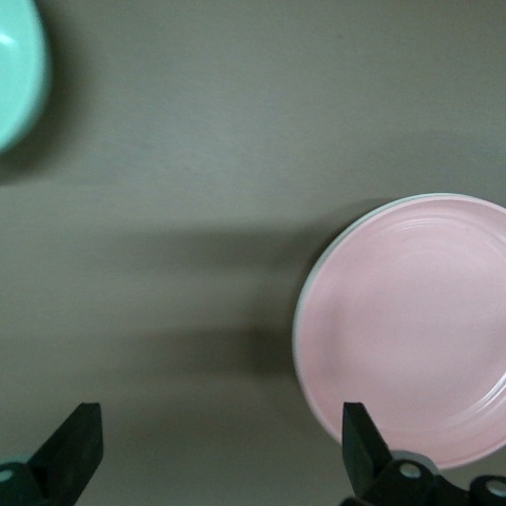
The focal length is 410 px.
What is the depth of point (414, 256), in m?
0.296
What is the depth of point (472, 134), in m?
0.290
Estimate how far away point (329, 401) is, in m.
0.296
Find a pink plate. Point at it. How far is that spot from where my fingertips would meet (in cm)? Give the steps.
Where the fingertips would meet: pixel (223, 412), depth ≈ 16.4 cm
Pink plate: pixel (433, 316), depth ≈ 30.5 cm
Ahead = object depth − fingertip depth = 30.5 − 16.4 = 14.1 cm
Right of the fingertips ≈ 14.9 cm
Down from the fingertips ≈ -1.8 cm
Straight-line distance = √(ahead² + right² + down²) = √(14.1² + 14.9² + (-1.8)²) = 20.6 cm
